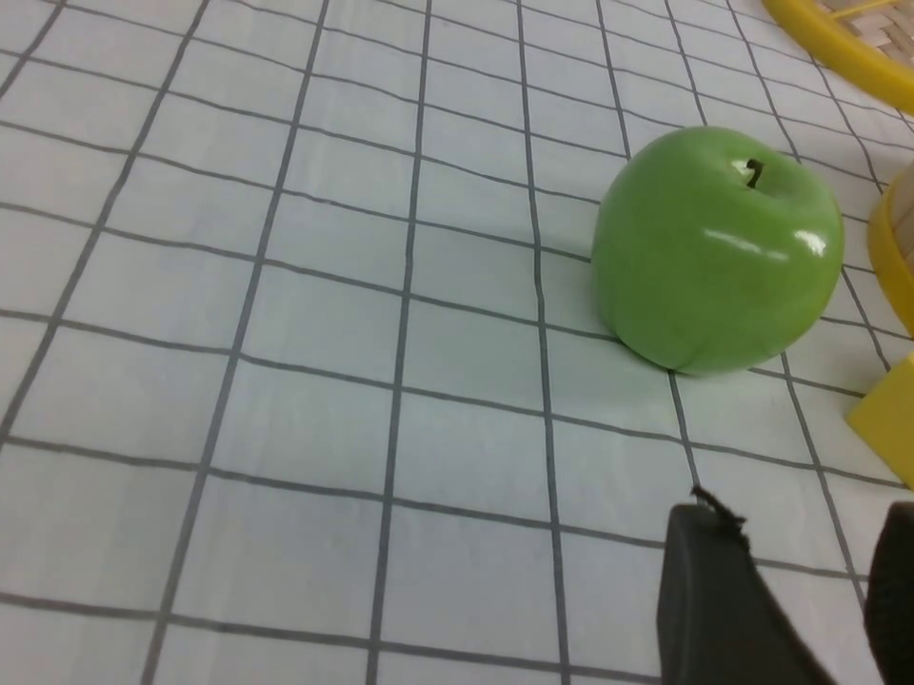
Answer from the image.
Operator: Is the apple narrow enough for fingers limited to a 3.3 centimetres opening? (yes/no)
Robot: no
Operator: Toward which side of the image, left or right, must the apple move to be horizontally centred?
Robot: left
